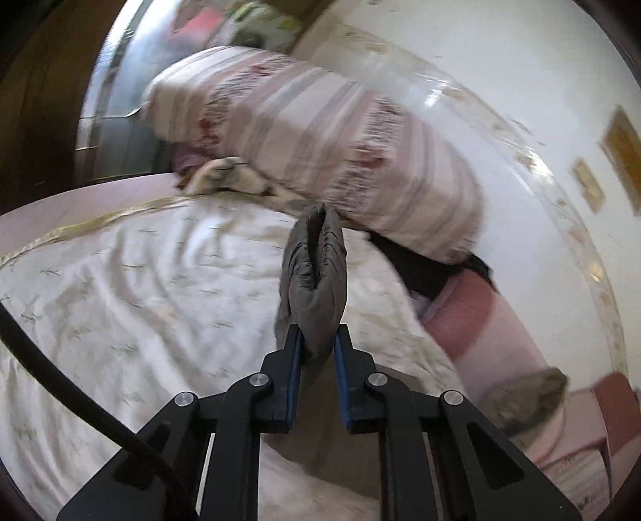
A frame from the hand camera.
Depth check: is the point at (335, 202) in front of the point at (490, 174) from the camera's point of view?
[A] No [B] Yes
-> [B] Yes
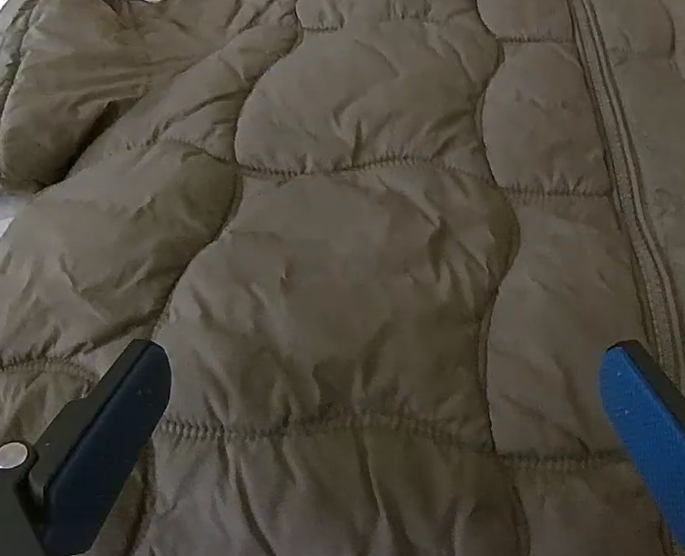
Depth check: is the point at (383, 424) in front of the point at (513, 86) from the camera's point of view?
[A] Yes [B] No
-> [A] Yes
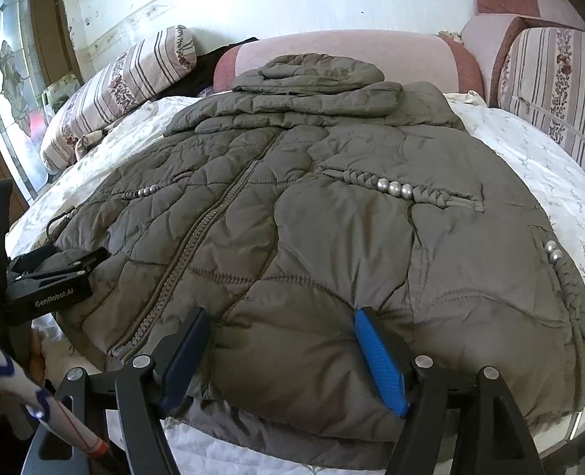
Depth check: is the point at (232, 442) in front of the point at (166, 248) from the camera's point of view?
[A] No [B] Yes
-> [B] Yes
